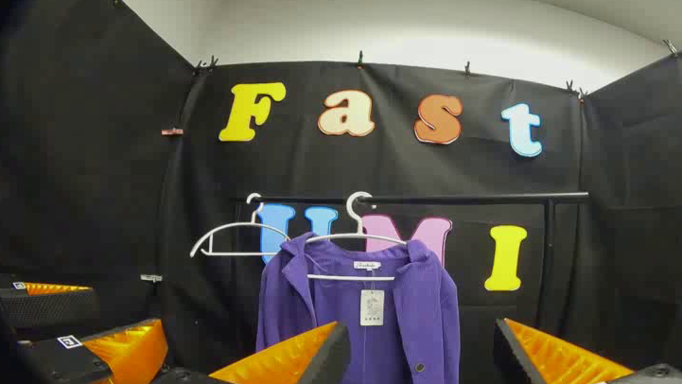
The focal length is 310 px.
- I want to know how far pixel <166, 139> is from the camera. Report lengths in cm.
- 122 centimeters
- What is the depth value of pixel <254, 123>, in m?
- 1.24 meters
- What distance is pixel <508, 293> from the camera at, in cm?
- 100 centimeters
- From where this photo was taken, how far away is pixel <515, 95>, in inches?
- 45 inches
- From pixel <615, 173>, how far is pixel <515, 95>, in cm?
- 61 centimeters
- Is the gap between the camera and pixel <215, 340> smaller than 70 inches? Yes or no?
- yes
